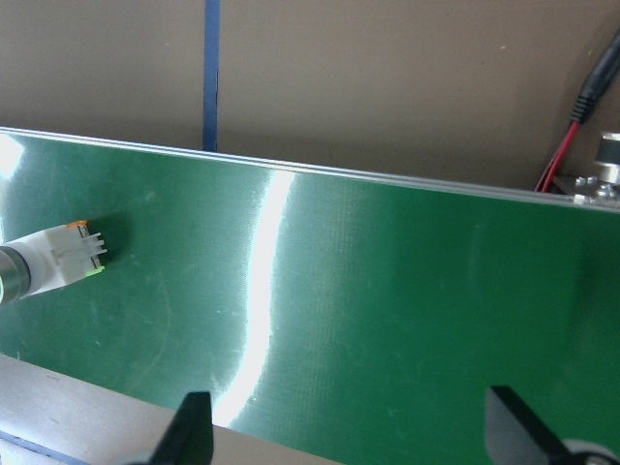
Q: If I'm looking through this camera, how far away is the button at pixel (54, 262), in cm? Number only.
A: 23.7
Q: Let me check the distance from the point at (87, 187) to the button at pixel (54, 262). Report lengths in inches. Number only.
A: 1.7
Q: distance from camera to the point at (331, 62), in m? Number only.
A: 0.260
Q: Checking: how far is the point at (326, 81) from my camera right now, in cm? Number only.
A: 26.3
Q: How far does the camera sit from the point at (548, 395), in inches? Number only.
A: 7.7
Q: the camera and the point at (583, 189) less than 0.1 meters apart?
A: No
